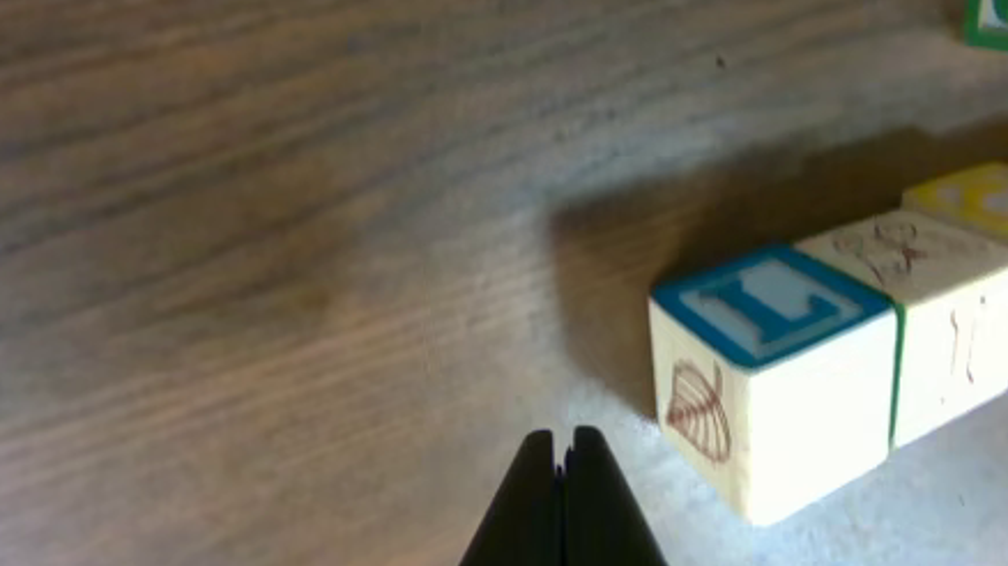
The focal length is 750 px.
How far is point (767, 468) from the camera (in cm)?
11.7
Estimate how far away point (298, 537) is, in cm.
11.7
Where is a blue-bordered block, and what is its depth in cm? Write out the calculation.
Pixel: (769, 330)
Edge pixels: (740, 260), (821, 493)
Size in the image = sqrt((821 - 740)^2 + (493 - 260)^2) = 247 px
Real size: about 4.1 cm
Distance from the camera = focal length * real size / size in the image = 750 * 4.1 / 247 = 12.4 cm
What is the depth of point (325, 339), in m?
0.109
